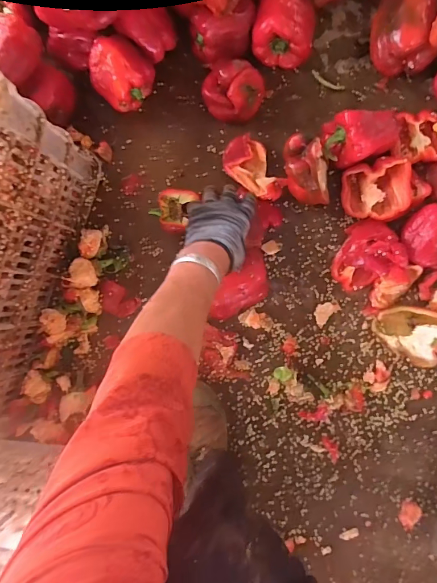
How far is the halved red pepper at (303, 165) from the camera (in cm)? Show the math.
Edges: (303, 135), (306, 204)
Actual span ≈ 10.3 cm
Span in the image = √((306 − 303)² + (204 − 135)²) = 69 px
Focal length ≈ 380 px
Depth = focal length × actual span / span in the image = 380 × 10.3 / 69 = 56.7 cm
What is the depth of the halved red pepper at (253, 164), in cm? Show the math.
Edges: (227, 146), (283, 189)
Actual span ≈ 11.4 cm
Span in the image = √((283 − 227)² + (189 − 146)²) = 71 px
Depth = focal length × actual span / span in the image = 380 × 11.4 / 71 = 61.0 cm
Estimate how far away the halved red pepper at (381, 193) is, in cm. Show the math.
Edges: (340, 191), (413, 191)
Actual span ≈ 11.0 cm
Span in the image = 413 − 340 = 73 px
Depth = focal length × actual span / span in the image = 380 × 11.0 / 73 = 57.3 cm
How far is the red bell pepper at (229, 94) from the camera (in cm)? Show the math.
Edges: (201, 91), (266, 91)
Actual span ≈ 10.3 cm
Span in the image = 266 − 201 = 65 px
Depth = focal length × actual span / span in the image = 380 × 10.3 / 65 = 60.2 cm
